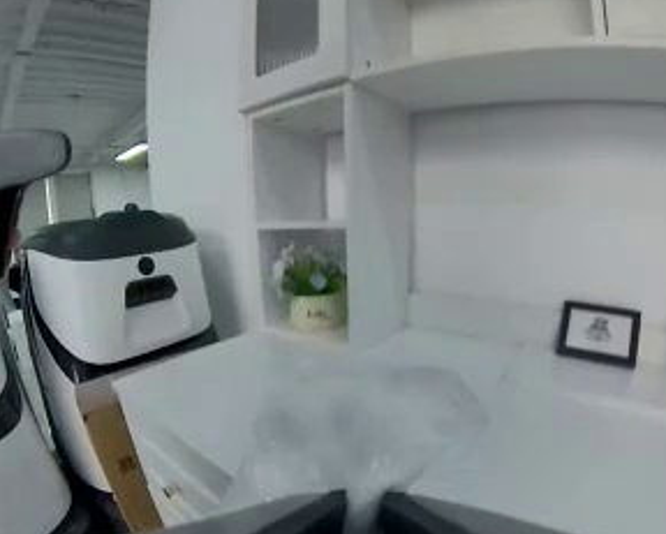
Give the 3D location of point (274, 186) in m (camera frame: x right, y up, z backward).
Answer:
(-0.139, 0.191, -0.822)

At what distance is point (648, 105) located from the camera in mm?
467

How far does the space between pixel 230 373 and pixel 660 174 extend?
866 millimetres

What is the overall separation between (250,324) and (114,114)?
3966 mm

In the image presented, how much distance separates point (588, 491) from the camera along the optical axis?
25.9 cm

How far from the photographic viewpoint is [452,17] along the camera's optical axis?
0.675m

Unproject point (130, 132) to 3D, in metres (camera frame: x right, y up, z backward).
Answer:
(-2.639, 1.796, -4.250)

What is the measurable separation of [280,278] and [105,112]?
4263mm

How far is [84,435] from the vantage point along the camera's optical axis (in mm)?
866

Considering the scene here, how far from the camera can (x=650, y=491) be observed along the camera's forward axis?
0.234 m

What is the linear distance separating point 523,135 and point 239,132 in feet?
2.923

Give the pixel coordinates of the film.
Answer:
(350, 403)

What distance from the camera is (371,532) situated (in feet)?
0.292

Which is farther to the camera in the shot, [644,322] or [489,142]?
[489,142]

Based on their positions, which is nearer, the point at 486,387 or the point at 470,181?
the point at 486,387

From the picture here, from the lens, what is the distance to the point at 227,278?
1.325m

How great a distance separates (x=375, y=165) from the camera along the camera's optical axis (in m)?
0.663

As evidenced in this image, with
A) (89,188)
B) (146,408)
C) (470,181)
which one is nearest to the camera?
(146,408)
